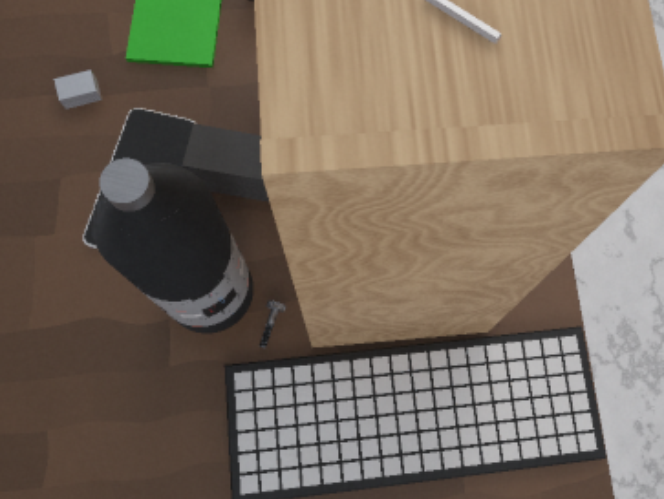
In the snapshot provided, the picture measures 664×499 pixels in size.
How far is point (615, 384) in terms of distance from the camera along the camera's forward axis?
1.349m

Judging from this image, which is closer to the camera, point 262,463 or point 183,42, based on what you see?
point 262,463

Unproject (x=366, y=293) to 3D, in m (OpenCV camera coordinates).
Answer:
(0.025, 0.031, 0.547)

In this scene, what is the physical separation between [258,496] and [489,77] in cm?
51.6

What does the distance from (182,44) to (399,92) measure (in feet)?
1.931

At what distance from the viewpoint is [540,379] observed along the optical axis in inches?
29.15

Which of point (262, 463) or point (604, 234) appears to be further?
point (604, 234)

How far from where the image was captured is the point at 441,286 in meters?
0.544

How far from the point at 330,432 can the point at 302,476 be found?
46mm

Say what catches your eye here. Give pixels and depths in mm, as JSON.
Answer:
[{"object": "tile", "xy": [174, 26], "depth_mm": 863}, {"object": "block", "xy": [77, 88], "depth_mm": 830}, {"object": "keyboard", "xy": [410, 414], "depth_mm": 734}]

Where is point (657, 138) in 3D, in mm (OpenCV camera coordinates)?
(139, -48, 316)

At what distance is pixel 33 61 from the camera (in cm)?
86.3

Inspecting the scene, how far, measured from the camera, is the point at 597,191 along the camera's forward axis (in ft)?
1.194

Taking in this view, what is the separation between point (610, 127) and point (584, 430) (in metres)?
0.484

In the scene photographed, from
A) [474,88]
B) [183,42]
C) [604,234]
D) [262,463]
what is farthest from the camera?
[604,234]

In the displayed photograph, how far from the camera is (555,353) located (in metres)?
0.747

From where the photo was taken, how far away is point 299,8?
1.102ft

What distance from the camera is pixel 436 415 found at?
0.736 metres
